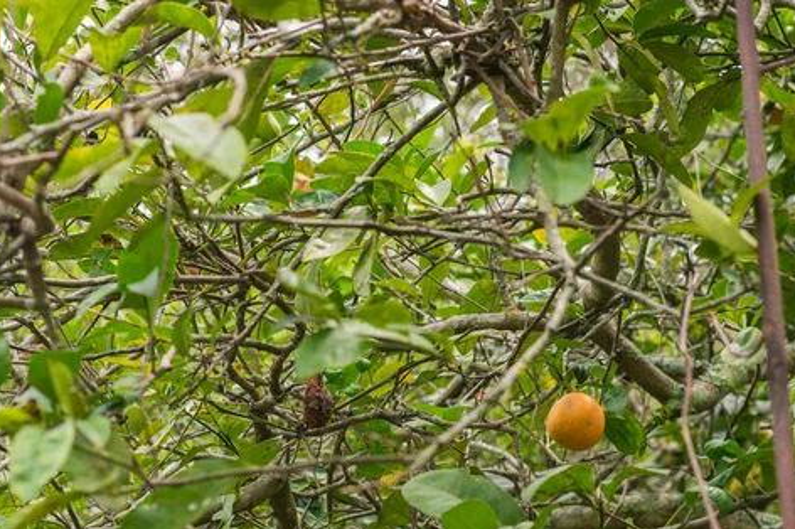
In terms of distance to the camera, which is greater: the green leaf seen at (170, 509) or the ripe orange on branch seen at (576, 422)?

ripe orange on branch

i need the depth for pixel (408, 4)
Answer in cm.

135

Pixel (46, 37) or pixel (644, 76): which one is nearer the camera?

pixel (46, 37)

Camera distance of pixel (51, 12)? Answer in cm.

136

